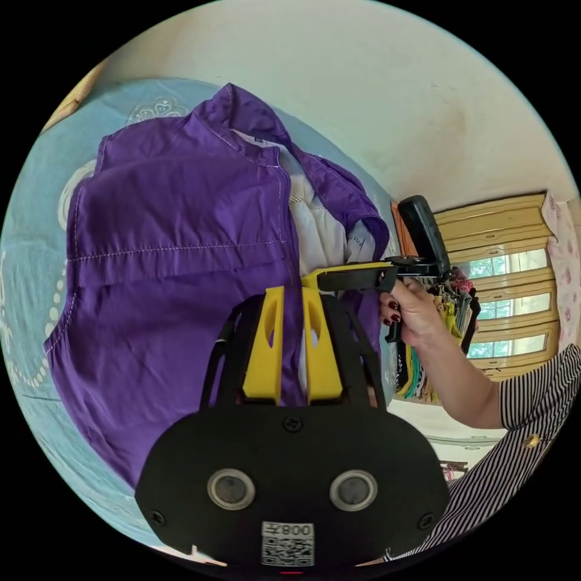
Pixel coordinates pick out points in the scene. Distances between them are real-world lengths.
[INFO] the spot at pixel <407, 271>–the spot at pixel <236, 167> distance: 9.9in
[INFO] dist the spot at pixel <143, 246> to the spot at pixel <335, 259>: 11.7in
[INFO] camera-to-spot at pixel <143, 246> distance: 4.7in
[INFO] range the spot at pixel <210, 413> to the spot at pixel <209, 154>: 10.2in
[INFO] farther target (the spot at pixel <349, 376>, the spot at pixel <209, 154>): The spot at pixel <209, 154>
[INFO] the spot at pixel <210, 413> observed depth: 1.9in
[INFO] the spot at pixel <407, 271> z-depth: 7.0in
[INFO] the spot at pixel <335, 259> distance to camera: 12.3in
